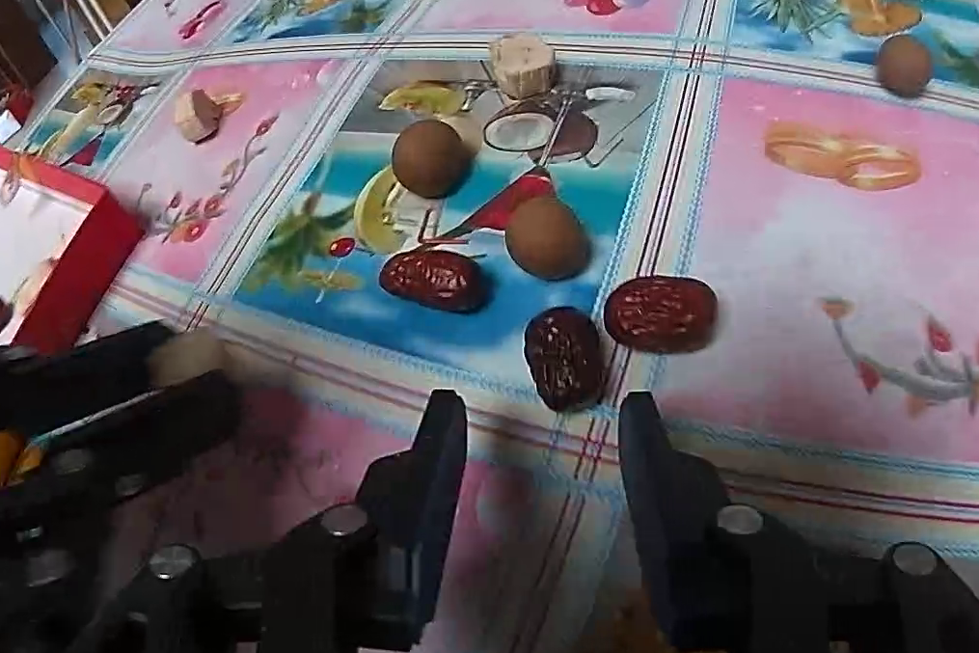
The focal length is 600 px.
Viewed in portrait after a clockwise quarter-turn, does the brown fruit at (653, 312) lie toward the bottom or top?
bottom
Which would a tape measure from the camera show a bigger reading for, the brown fruit at (653, 312) or the beige chunk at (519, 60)?
the beige chunk
Turn this picture through a full turn: is the brown fruit at (653, 312) then on the left or right of it?
right
